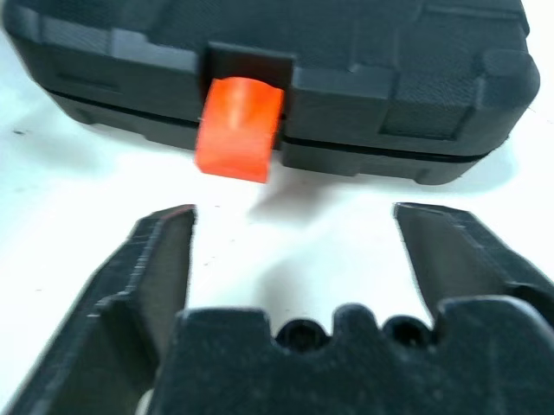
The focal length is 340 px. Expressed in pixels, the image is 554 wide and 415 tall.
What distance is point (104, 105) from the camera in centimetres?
16.5

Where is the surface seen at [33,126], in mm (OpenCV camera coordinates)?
(-133, -44, 188)

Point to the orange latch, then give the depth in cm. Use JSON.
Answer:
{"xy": [239, 130], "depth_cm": 13.3}

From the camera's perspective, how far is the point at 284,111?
146mm

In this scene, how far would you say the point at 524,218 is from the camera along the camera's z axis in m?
0.171

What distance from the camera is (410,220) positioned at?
100mm

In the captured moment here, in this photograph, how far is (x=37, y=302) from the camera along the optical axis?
0.141 meters

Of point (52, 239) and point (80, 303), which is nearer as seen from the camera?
point (80, 303)

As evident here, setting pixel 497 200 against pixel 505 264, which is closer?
pixel 505 264

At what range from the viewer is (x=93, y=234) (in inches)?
6.25

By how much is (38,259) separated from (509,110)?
0.208 m

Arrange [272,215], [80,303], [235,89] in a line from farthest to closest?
[272,215] → [235,89] → [80,303]

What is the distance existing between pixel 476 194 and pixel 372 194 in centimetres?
5.4

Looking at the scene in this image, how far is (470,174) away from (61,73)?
207 millimetres

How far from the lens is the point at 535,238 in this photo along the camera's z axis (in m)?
0.166

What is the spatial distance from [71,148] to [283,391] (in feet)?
0.597

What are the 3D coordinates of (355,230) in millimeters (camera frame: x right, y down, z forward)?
(39, 12, 164)

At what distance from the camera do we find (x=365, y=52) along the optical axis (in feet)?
0.453
